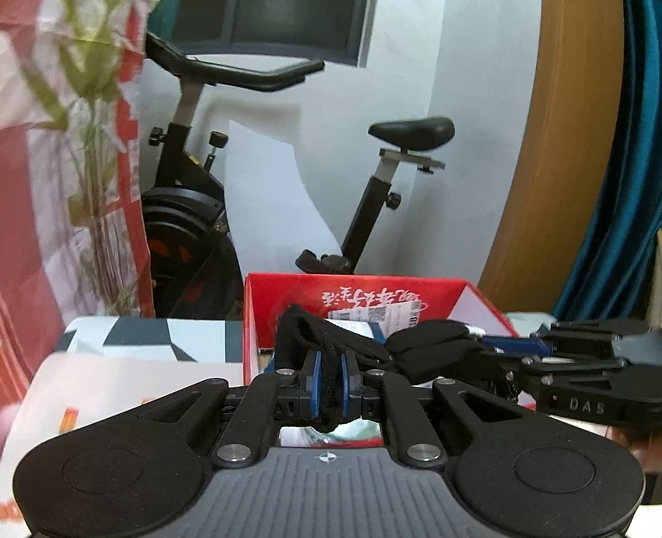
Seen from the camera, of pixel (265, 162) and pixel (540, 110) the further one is pixel (265, 162).
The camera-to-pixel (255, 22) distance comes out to nine hundred thirty-three millimetres.
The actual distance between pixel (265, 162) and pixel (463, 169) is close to six hundred millimetres.
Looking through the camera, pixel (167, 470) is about forty-six millimetres away.
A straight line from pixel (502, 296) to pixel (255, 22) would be one thousand two hundred sixty-three millimetres long.
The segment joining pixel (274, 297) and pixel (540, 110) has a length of six hundred ninety-nine millimetres.
